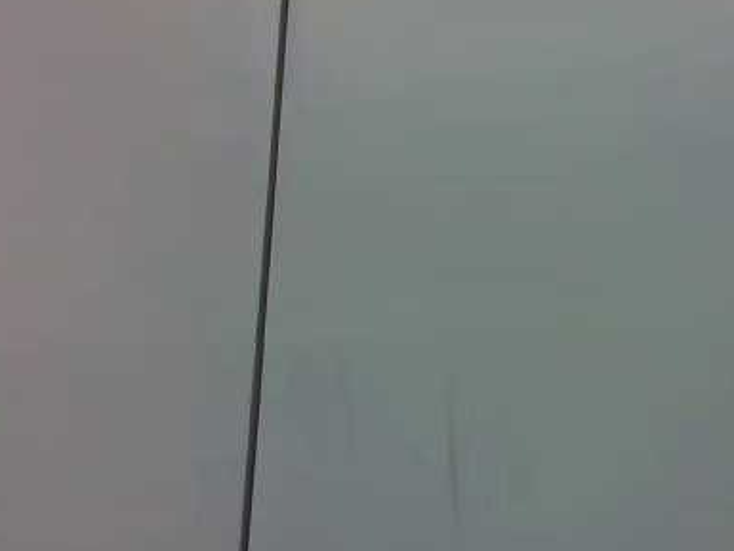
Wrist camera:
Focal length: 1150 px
* **depth to the point at (365, 456):** 18.7 inches.
* **est. distance the point at (494, 208) to the point at (635, 48):** 4.1 inches.
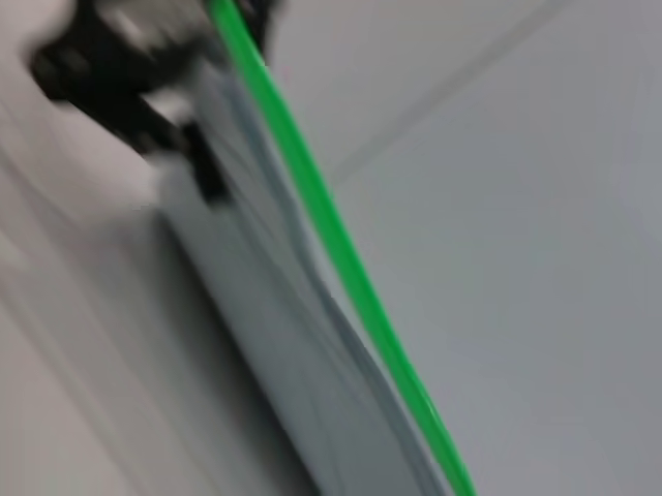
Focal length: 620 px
* **depth to the point at (600, 152):** 17.6 inches.
* **est. distance the point at (532, 149) to the point at (412, 156):** 3.5 inches.
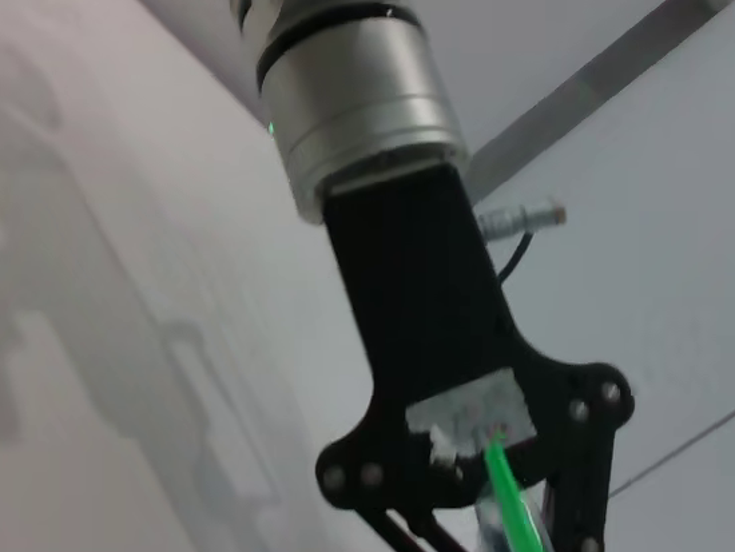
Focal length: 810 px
* **depth to the point at (659, 173):** 34.4 inches.
* **est. distance the point at (110, 11) to the point at (86, 537):** 17.9 inches.
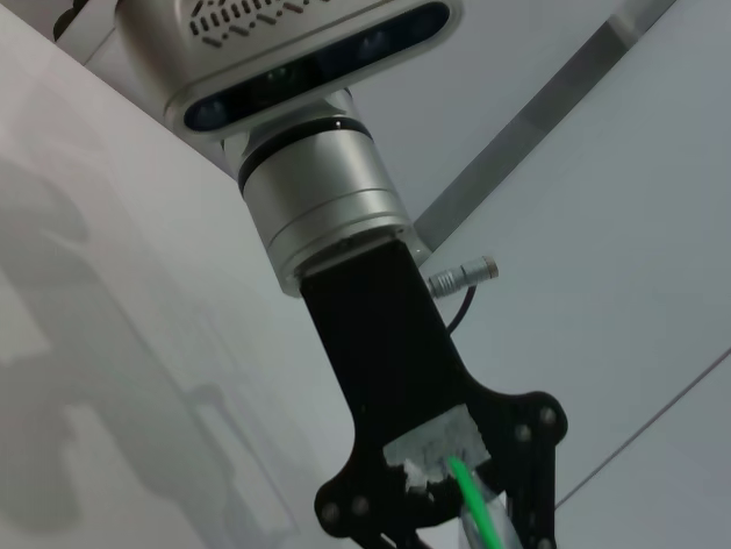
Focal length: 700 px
* **depth to the point at (202, 410):** 16.0 inches.
* **est. distance the point at (155, 240) to the point at (170, 439):** 7.9 inches.
